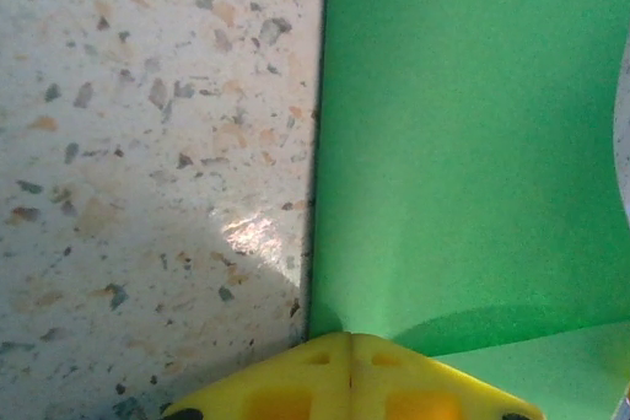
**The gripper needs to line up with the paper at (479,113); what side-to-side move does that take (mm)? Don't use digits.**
right: twenty-nine millimetres

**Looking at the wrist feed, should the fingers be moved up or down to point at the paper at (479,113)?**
up

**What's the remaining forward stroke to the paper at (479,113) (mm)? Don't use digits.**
thirty-eight millimetres

